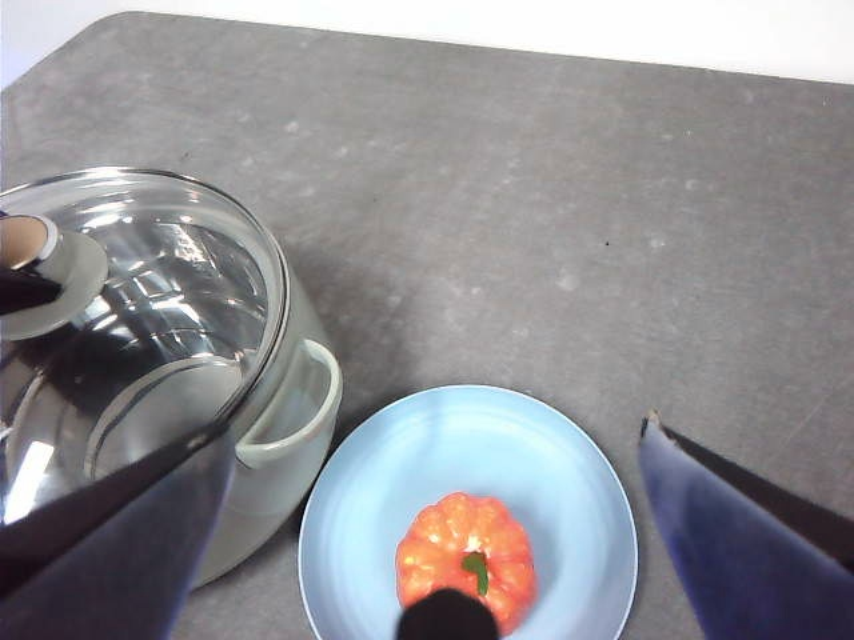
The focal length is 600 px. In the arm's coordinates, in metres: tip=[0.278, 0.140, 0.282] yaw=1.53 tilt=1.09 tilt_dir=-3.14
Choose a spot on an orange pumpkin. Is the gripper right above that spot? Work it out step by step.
Orange pumpkin: pixel (463, 543)
Going straight down, the gripper lands: below the picture
Gap right in the picture ~ 0.003 m
Gap up in the picture ~ 0.054 m
Picture right, in the arm's axes = (cos(yaw), sin(yaw)) = (cos(1.53), sin(1.53)) = (0.041, 0.999)
Picture up, in the arm's axes = (-sin(yaw), cos(yaw)) = (-0.999, 0.041)
Move = gap right * picture right + gap up * picture up = 0.003 * (0.041, 0.999) + 0.054 * (-0.999, 0.041) = (-0.054, 0.005) m
New position = tip + move = (0.278, 0.140) + (-0.054, 0.005) = (0.224, 0.145) m
Length of the move = sqrt((-0.054)**2 + 0.005**2) = 0.054 m
Lined up (within 0.02 m)? 0.054 >= 0.02, so no
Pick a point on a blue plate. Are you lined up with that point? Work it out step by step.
Blue plate: pixel (482, 440)
Going straight down, the gripper lands: below the picture
Gap right in the picture ~ 0.016 m
Gap up in the picture ~ 0.143 m
Picture right, in the arm's axes = (cos(yaw), sin(yaw)) = (cos(1.53), sin(1.53)) = (0.041, 0.999)
Picture up, in the arm's axes = (-sin(yaw), cos(yaw)) = (-0.999, 0.041)
Move = gap right * picture right + gap up * picture up = 0.016 * (0.041, 0.999) + 0.143 * (-0.999, 0.041) = (-0.142, 0.022) m
New position = tip + move = (0.278, 0.140) + (-0.142, 0.022) = (0.136, 0.162) m
Length of the move = sqrt((-0.142)**2 + 0.022**2) = 0.144 m
Lined up (within 0.02 m)? 0.144 >= 0.02, so no
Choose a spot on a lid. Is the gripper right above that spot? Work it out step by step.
Lid: pixel (158, 332)
Going straight down, the gripper lands: below the picture
Gap right in the picture ~ -0.222 m
Gap up in the picture ~ 0.218 m
Picture right, in the arm's axes = (cos(yaw), sin(yaw)) = (cos(1.53), sin(1.53)) = (0.041, 0.999)
Picture up, in the arm's axes = (-sin(yaw), cos(yaw)) = (-0.999, 0.041)
Move = gap right * picture right + gap up * picture up = -0.222 * (0.041, 0.999) + 0.218 * (-0.999, 0.041) = (-0.227, -0.213) m
New position = tip + move = (0.278, 0.140) + (-0.227, -0.213) = (0.051, -0.073) m
Length of the move = sqrt((-0.227)**2 + (-0.213)**2) = 0.311 m
Lined up (within 0.02 m)? 0.311 >= 0.02, so no
